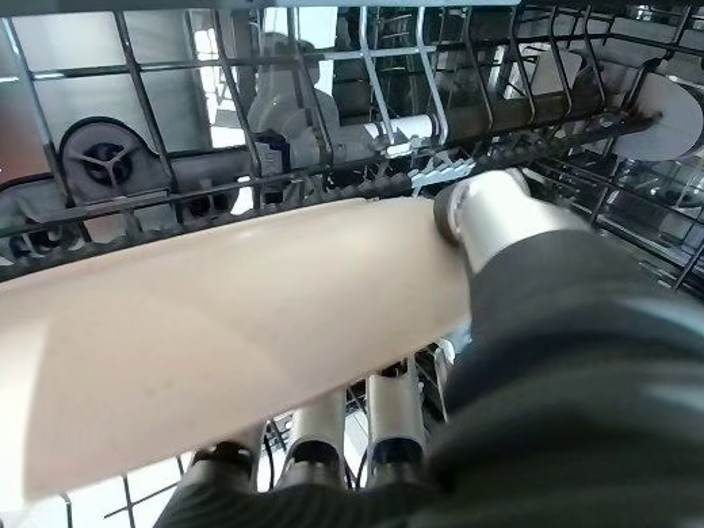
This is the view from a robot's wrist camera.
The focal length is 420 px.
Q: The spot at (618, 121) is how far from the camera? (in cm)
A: 31.6
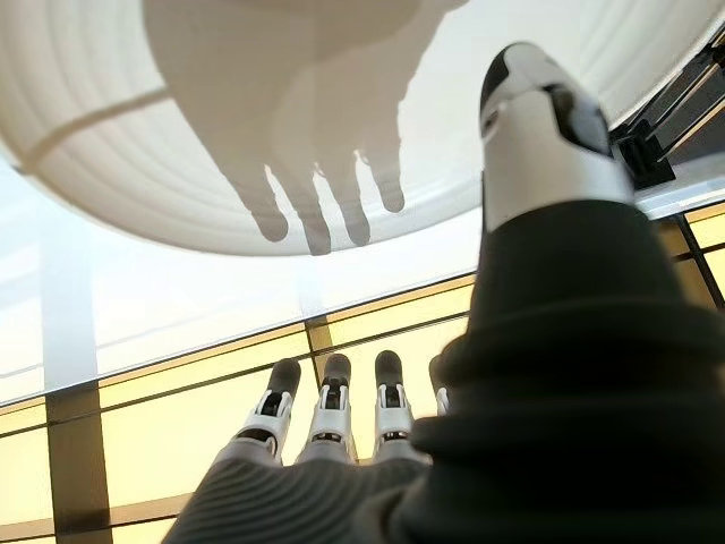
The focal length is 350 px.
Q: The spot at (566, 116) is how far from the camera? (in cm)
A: 7.6
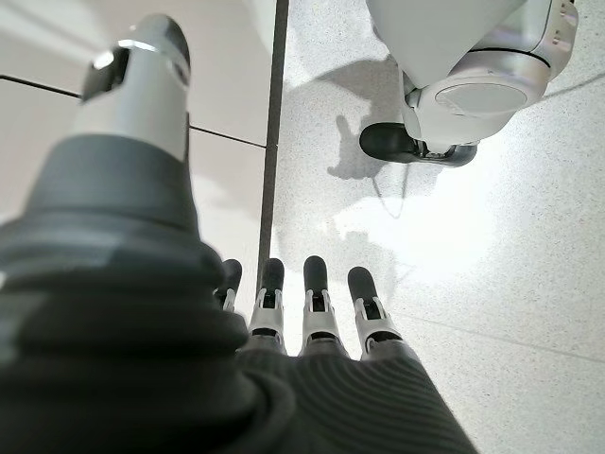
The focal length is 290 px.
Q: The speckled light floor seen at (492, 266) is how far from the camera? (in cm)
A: 53.3
